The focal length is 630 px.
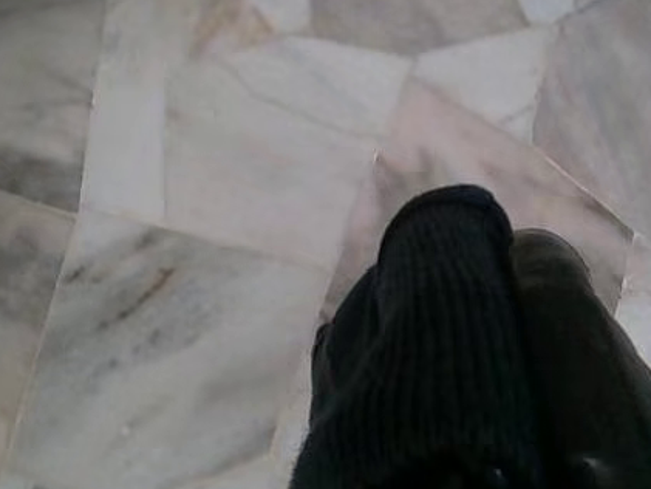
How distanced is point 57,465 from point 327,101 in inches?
20.74

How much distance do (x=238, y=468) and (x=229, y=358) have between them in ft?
0.384

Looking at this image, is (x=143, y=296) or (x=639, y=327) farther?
(x=143, y=296)

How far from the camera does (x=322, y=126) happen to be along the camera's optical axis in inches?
31.42

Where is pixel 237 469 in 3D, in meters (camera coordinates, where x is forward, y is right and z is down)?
(0.679, -0.091, 0.237)

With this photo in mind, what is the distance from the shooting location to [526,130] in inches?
28.91

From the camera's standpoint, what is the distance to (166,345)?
742 mm

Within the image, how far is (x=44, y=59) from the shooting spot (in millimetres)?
932

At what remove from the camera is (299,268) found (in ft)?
2.422

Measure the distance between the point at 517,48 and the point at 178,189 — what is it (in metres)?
0.473

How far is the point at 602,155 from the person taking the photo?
703 millimetres

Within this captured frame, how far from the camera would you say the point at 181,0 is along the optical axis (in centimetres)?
91.4

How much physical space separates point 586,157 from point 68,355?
2.147 ft

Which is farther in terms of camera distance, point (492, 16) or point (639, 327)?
point (492, 16)

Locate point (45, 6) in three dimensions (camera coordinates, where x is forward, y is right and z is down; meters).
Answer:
(0.965, -0.422, -0.361)

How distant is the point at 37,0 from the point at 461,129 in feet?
2.246

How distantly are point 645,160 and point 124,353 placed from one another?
2.128 feet

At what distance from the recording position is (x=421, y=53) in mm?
803

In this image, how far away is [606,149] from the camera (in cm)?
70.4

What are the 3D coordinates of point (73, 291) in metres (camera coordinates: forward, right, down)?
(0.793, -0.305, 0.056)

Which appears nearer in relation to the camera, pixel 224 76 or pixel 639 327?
pixel 639 327
